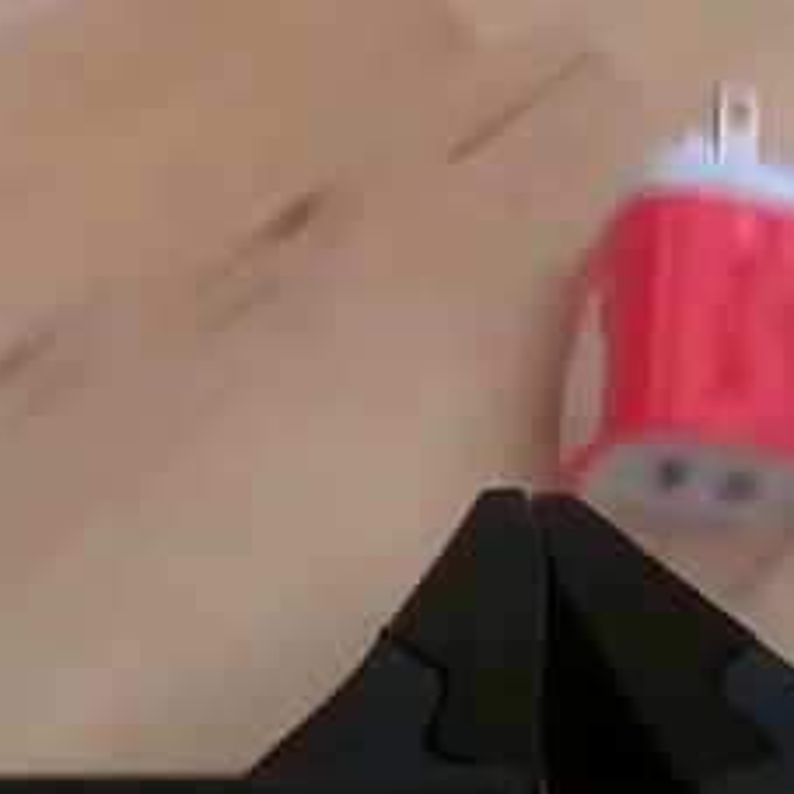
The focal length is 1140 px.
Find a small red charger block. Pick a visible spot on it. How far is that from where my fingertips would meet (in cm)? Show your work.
Where the fingertips would meet: at (533, 558), depth ≈ 11.0 cm
Small red charger block: at (711, 417), depth ≈ 13.0 cm
Ahead = object depth - fingertip depth = 13.0 - 11.0 = 2.0 cm
Right of the fingertips ≈ 2.2 cm
Down from the fingertips ≈ -1.2 cm
Straight-line distance = sqrt(ahead^2 + right^2 + down^2) = sqrt(2.0^2 + 2.2^2 + (-1.2)^2) = 3.2 cm
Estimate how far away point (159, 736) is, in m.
0.134
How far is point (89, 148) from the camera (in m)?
0.160
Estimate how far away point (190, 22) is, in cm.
17.0
